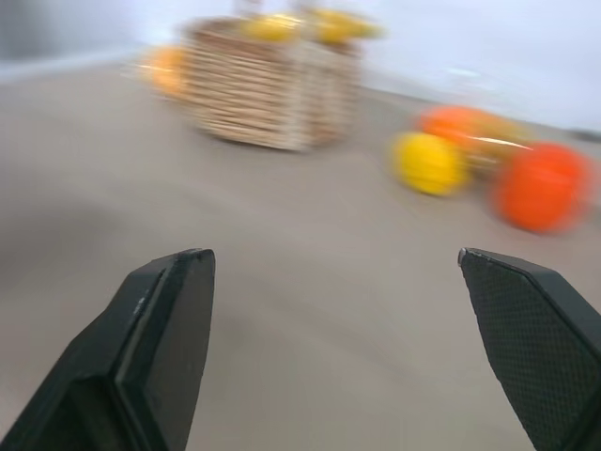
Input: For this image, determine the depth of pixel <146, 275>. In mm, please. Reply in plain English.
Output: Looks like 73 mm.
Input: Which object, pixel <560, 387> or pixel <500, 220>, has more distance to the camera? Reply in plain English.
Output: Pixel <500, 220>, I'd say.
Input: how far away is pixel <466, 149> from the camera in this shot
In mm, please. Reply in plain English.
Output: I'd estimate 363 mm.
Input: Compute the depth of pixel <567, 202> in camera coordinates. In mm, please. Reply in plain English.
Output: Approximately 273 mm.
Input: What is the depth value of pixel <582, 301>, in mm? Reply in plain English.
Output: 68 mm from the camera.
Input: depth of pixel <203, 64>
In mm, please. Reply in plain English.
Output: Roughly 392 mm.
